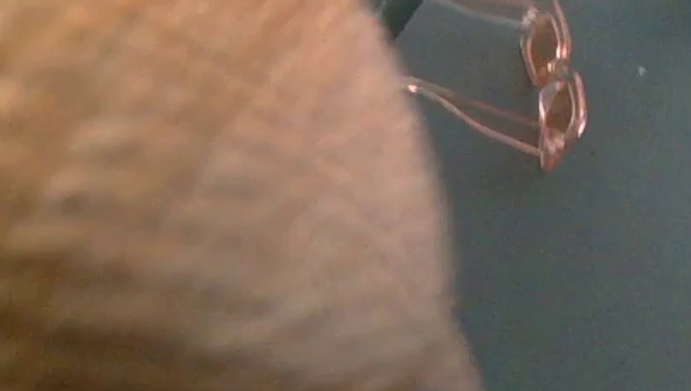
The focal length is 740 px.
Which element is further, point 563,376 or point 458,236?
point 458,236

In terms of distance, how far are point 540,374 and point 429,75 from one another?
0.220 meters

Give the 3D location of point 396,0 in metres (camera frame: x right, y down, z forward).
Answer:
(0.007, -0.026, 0.098)

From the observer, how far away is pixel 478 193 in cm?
45.1

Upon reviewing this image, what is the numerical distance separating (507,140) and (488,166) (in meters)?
0.032

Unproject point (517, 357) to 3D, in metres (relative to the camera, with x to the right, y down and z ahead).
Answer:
(0.085, 0.081, 0.380)

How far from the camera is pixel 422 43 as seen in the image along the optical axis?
0.533 metres

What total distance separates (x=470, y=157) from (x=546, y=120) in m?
0.072

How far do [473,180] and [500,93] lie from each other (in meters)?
0.099

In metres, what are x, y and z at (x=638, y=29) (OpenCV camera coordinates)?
(0.255, -0.145, 0.663)

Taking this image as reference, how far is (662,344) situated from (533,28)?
25.3cm

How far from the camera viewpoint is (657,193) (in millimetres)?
512

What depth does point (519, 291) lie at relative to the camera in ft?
1.346

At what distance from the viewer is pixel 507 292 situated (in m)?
0.406

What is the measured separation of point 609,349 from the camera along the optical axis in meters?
0.405

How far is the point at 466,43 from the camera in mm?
555

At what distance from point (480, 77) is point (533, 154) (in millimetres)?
74

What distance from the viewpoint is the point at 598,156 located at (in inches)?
20.35

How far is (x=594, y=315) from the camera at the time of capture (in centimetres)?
41.7
